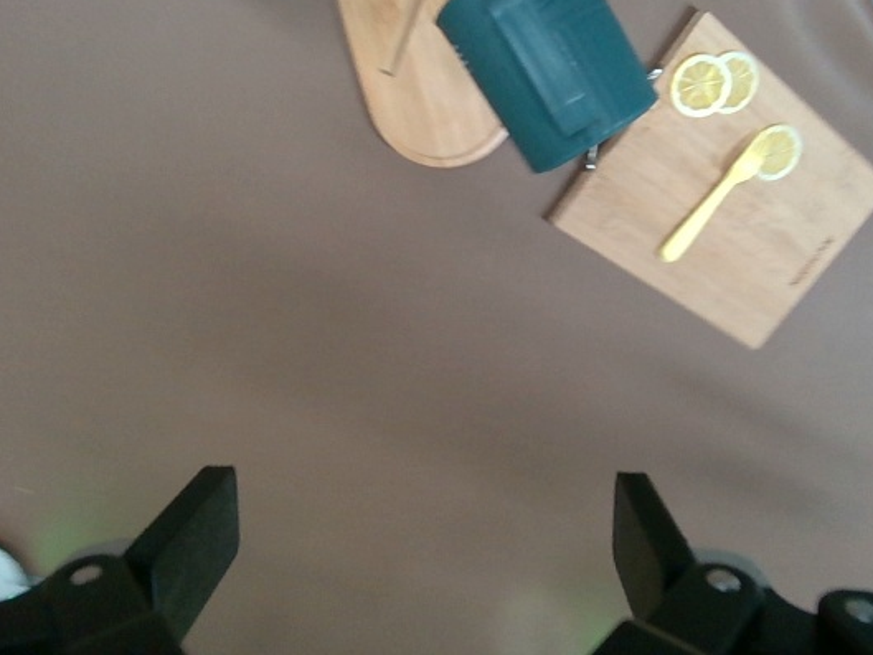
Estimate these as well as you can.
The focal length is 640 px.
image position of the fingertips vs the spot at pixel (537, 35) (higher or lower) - lower
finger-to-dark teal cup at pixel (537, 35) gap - 20 cm
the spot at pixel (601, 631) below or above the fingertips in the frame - below
